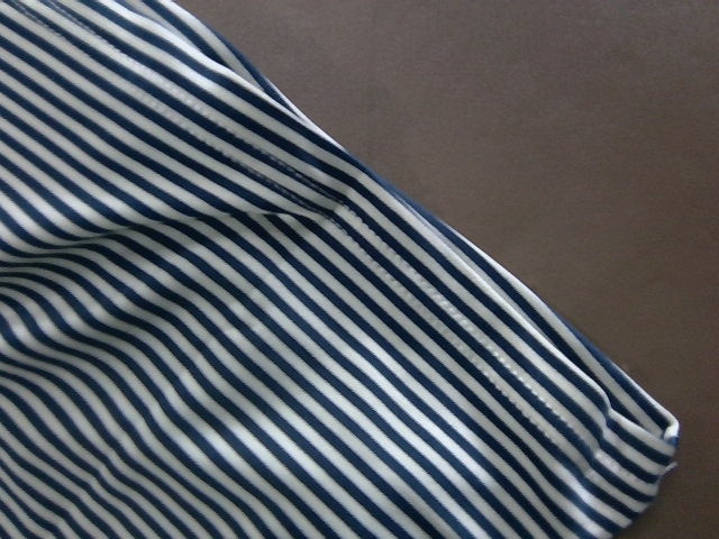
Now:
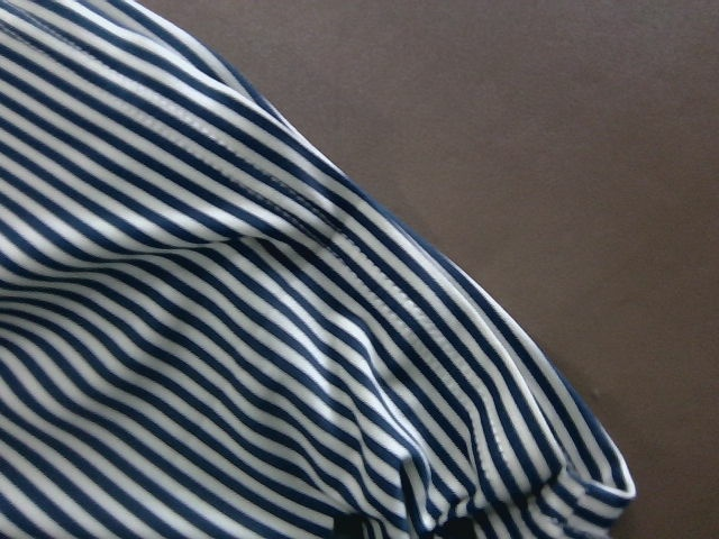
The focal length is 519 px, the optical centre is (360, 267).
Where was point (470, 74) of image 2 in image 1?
[502, 54]
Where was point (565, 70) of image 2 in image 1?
[598, 48]
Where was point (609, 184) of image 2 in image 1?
[641, 163]
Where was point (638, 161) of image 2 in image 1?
[671, 139]
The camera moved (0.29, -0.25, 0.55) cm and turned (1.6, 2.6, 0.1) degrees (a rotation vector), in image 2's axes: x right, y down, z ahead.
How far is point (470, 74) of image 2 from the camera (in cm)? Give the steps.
Same point in image 1: (502, 54)
Lens distortion: small
With the camera's turn undone = (502, 54) rotated by (-1.6, -2.6, -0.1) degrees = (475, 73)
Disparity in x = 475 − 470 = 5 px, too small to triangulate
Depth ≈ 16.3 cm
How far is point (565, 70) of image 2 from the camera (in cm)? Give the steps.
Same point in image 1: (598, 48)
Lens distortion: small
With the camera's turn undone = (598, 48) rotated by (-1.6, -2.6, -0.1) degrees = (567, 69)
Disparity in x = 567 − 565 = 2 px, too small to triangulate
Depth ≈ 16.3 cm
